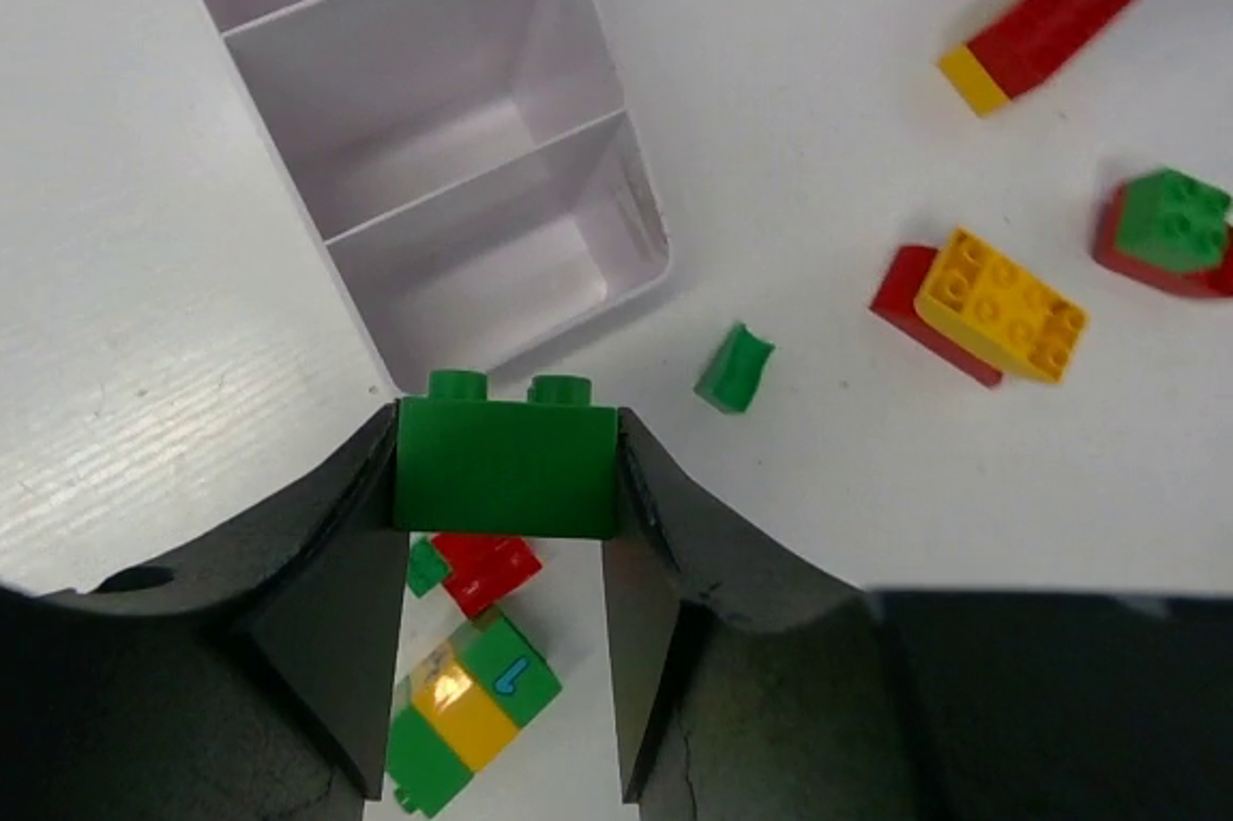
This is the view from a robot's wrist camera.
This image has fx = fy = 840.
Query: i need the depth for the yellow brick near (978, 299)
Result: 30.8 cm
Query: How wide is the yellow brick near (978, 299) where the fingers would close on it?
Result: 3.5 cm
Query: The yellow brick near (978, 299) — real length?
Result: 6.1 cm
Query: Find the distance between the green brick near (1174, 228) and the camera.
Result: 32.3 cm
